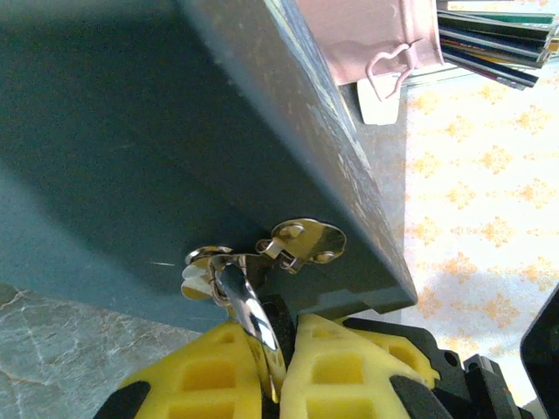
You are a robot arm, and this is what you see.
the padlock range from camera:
0.069 metres
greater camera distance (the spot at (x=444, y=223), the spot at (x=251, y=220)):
the spot at (x=444, y=223)
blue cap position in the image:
can't see any blue cap
